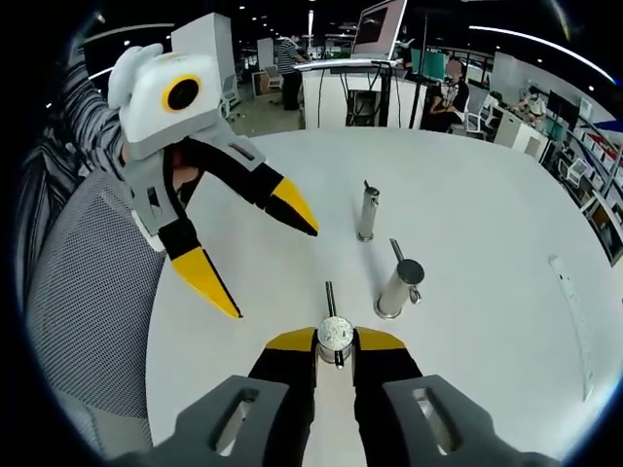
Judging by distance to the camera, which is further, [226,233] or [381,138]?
[381,138]

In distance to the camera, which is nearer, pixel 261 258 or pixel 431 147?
pixel 261 258

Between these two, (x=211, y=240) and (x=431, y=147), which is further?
(x=431, y=147)

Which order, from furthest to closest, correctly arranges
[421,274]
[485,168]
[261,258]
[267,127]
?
[267,127] > [485,168] > [261,258] > [421,274]

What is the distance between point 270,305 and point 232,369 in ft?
0.232

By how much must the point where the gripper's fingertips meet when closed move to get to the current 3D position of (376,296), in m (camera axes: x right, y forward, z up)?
(0.044, 0.053, 0.008)

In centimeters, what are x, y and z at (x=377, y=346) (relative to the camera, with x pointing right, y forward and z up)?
(2.5, 8.5, -5.1)

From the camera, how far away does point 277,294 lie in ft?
0.600

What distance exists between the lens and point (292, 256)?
210 mm

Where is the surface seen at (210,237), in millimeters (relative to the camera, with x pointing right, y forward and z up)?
(-141, 229, 0)

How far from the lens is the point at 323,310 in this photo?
172mm

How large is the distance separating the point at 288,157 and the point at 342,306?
0.282 metres

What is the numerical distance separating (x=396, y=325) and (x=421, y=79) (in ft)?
5.886

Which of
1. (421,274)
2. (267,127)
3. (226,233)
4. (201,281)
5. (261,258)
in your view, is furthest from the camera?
(267,127)

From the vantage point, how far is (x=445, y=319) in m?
0.157

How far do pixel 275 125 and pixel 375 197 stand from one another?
9.684 ft

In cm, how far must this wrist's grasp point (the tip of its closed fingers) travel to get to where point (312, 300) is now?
5.5

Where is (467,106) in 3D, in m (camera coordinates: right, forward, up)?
(1.568, 1.480, 1.430)

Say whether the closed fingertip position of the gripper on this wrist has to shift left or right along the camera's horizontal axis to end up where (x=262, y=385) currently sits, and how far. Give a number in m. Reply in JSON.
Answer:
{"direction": "left", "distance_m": 0.025}

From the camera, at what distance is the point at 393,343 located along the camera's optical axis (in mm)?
85

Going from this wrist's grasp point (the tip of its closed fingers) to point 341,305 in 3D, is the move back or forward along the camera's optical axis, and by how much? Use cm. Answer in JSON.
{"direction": "forward", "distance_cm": 4.9}

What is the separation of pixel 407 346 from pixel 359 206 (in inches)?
6.81

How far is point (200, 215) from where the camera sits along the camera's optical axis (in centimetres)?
25.8

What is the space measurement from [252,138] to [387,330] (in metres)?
0.466

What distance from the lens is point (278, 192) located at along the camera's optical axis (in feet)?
0.475

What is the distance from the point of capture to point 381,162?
32.8 centimetres

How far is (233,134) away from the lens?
0.140 metres
